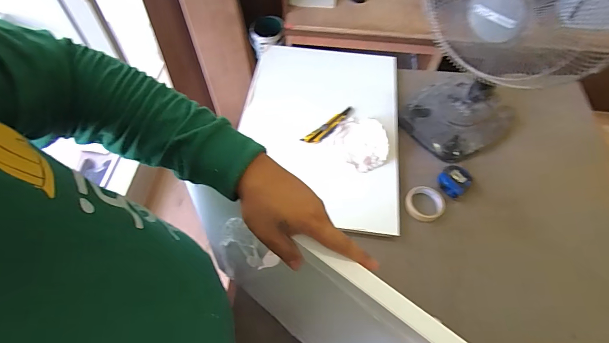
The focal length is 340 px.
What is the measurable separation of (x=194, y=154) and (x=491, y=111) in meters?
0.916

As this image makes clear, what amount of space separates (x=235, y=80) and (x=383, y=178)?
954 mm

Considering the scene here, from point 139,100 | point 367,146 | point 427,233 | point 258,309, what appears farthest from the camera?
point 367,146

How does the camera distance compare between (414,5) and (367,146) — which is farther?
(414,5)

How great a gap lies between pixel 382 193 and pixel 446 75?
501 mm

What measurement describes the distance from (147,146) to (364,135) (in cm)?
66.1

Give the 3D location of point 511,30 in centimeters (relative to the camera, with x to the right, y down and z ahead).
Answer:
(38.2, -26.1, 63.2)

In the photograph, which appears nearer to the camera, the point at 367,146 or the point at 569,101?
the point at 367,146

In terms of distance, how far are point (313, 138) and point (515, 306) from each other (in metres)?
0.601

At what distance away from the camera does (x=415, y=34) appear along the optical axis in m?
1.540

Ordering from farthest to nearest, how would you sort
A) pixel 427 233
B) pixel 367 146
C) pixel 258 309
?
pixel 367 146
pixel 427 233
pixel 258 309

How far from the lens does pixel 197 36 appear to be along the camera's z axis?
140.9 centimetres

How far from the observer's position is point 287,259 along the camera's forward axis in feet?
1.203

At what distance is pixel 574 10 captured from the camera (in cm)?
141.6

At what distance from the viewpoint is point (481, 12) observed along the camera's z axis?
0.647 meters

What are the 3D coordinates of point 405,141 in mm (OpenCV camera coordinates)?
(286, -84, 961)

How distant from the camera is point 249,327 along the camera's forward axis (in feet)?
2.263

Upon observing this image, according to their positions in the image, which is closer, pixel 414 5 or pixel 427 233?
pixel 427 233

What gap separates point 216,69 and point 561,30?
147.6 centimetres

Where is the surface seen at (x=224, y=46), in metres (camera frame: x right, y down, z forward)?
(-0.345, -0.534, 1.444)

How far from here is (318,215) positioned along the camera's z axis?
34.8cm

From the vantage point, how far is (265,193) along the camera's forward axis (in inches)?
13.19

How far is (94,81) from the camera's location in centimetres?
33.5
